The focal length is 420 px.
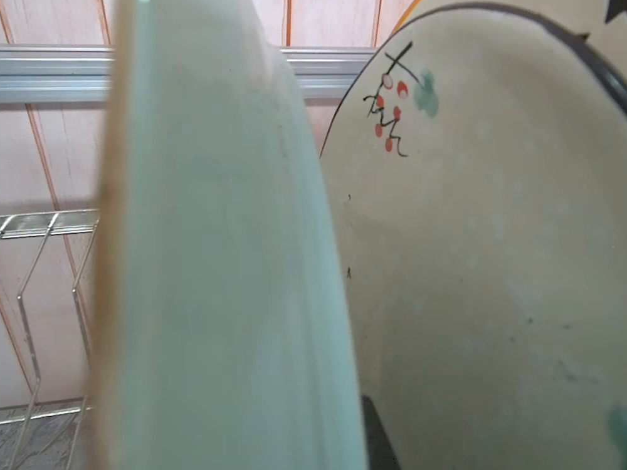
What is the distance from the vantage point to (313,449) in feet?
0.253

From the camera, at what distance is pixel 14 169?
361 millimetres

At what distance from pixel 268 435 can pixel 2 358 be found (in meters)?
0.529

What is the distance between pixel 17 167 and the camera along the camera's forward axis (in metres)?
0.360

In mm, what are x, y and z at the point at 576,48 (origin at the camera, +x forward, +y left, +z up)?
(92, -60, 40)

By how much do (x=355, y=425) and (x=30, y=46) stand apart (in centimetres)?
35.0

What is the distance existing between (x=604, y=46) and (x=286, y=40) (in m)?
0.289

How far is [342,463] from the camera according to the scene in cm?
7.7

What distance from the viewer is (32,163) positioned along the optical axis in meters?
0.360

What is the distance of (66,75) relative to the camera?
11.52 inches

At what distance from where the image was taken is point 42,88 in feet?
0.958

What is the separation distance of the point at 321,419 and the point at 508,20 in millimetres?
100

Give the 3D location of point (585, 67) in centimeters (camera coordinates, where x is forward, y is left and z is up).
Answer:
(8.9, -6.1, 3.5)

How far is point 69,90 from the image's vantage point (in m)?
0.296
